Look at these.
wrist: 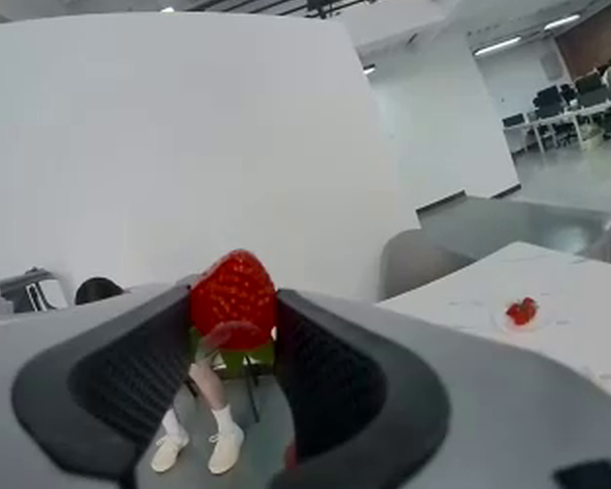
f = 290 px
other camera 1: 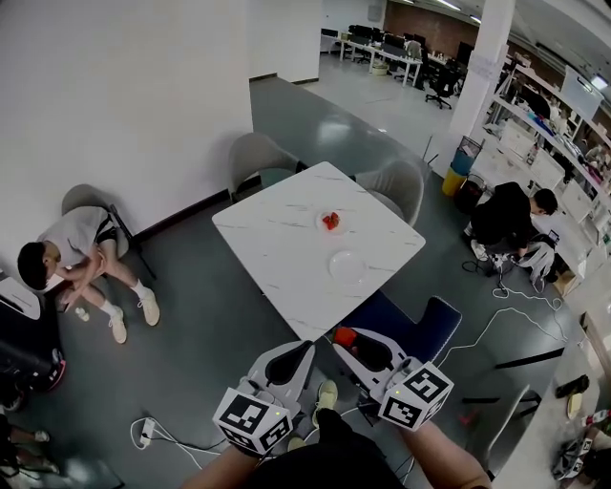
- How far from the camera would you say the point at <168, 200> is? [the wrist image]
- 171 cm
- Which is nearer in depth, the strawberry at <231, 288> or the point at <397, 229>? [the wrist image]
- the strawberry at <231, 288>
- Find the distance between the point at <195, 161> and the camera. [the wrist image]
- 166 cm
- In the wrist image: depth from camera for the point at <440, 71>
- 403 cm
